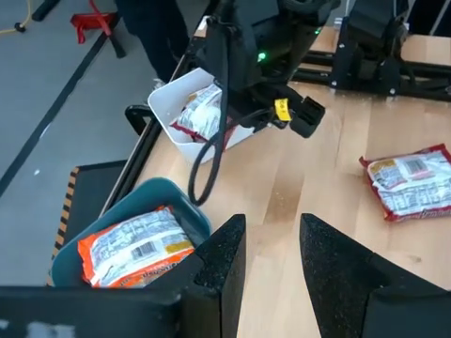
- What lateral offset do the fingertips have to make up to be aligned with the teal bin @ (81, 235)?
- It's 0.241 meters left.
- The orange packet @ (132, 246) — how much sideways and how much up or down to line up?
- 0.157 meters left and 0.172 meters down to line up with the orange packet @ (132, 246).
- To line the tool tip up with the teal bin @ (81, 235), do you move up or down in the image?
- It's down.
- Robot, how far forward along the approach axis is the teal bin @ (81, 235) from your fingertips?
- 0.275 meters or so.
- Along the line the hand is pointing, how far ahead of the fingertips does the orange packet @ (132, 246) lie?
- 0.243 meters.
